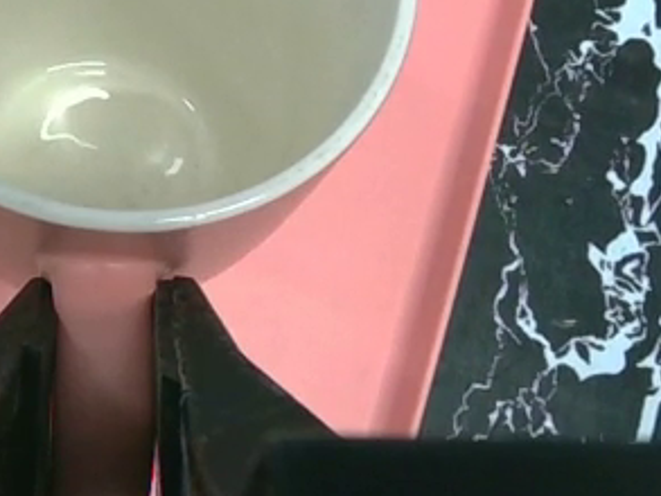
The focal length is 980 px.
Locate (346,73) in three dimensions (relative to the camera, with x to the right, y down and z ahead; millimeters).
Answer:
(2, -24, 134)

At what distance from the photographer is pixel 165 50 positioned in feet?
0.541

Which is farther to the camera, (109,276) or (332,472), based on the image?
(109,276)

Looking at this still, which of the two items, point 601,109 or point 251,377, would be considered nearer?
point 251,377

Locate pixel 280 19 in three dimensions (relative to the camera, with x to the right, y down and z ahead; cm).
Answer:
(-0.8, -3.5, 14.9)

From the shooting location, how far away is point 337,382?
0.294 m

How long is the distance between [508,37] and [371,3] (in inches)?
7.39

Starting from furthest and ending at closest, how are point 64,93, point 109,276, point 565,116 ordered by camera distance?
point 565,116
point 64,93
point 109,276

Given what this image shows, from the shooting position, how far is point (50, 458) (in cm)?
11.9

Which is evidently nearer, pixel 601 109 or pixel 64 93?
pixel 64 93

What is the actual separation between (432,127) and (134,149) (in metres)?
0.159

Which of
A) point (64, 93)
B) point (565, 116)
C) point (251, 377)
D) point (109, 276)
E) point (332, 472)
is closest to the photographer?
point (332, 472)

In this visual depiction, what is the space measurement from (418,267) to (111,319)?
0.183 meters

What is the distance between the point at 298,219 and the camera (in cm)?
28.9

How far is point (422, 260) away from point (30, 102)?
167 millimetres

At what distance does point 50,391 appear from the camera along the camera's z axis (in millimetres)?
114

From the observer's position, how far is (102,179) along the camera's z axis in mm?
159

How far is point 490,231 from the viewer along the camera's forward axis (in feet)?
1.049

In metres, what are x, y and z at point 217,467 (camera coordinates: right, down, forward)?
(-0.009, 0.017, 0.076)

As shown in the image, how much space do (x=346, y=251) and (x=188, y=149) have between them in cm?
13.6

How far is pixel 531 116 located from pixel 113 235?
0.229 m

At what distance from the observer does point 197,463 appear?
0.078m

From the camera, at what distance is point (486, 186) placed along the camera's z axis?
1.048ft
